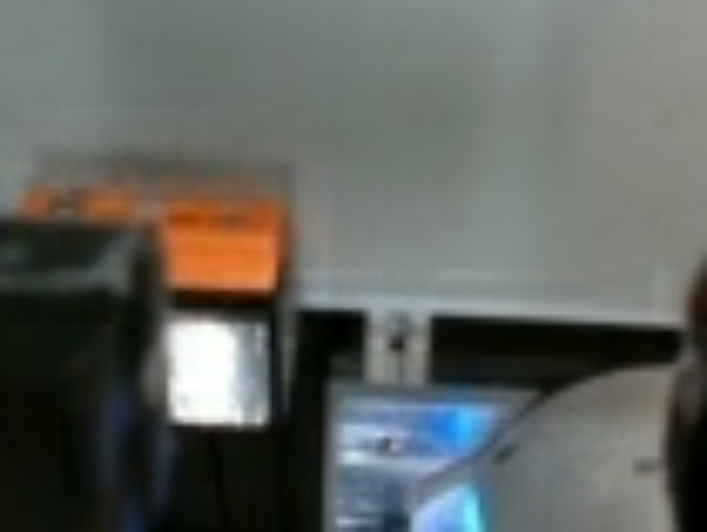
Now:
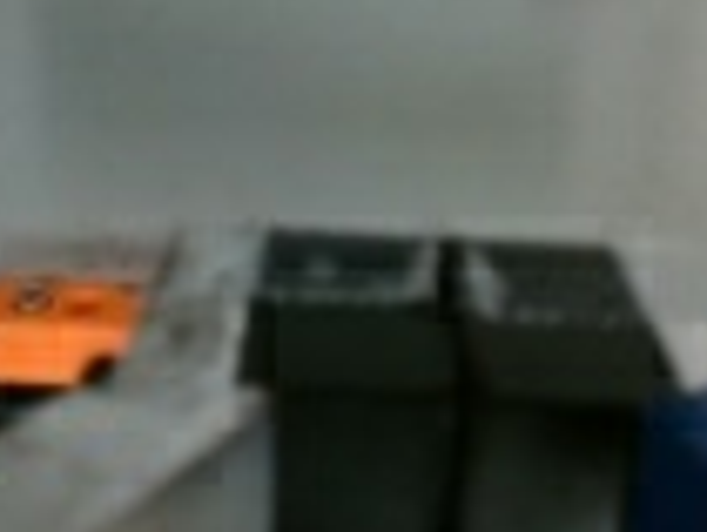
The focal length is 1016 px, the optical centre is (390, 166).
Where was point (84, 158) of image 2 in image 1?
[111, 76]
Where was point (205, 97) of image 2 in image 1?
[220, 17]
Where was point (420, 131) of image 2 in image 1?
[414, 46]
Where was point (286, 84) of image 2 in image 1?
[292, 3]
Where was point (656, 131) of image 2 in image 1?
[626, 42]
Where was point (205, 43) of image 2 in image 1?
out of view
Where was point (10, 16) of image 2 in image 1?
out of view
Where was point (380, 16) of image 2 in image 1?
out of view
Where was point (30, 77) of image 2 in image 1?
[63, 0]
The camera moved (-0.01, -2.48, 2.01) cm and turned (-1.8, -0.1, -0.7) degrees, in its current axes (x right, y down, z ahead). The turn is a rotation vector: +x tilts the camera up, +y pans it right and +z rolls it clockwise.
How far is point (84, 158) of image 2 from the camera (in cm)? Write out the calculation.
Match in image 1: (111, 76)
Lens distortion: small
Corrected for the turn = (111, 76) rotated by (1.8, 0.1, 0.7) degrees = (113, 40)
Disparity in y = 40 − 158 = -118 px
Pixels from centre = 40 − 166 = -126 px
Depth = (focal length × move down − pixels from centre × move ahead) ÷ disparity = (1016 × (-2.48) − (-126) × 2.01) ÷ (-118) = (-2519.68 − (-253.26)) ÷ (-118) = -2266.42 ÷ (-118) = 19.2 cm
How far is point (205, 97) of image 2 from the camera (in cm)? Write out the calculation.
Match in image 1: (220, 17)
Lens distortion: small
Corrected for the turn = (220, 17) rotated by (1.8, 0.1, 0.7) degrees = (223, -18)
Disparity in y = -18 − 97 = -115 px
Pixels from centre = -18 − 166 = -184 px
Depth = (focal length × move down − pixels from centre × move ahead) ÷ disparity = (1016 × (-2.48) − (-184) × 2.01) ÷ (-115) = (-2519.68 − (-369.84)) ÷ (-115) = -2149.84 ÷ (-115) = 18.7 cm
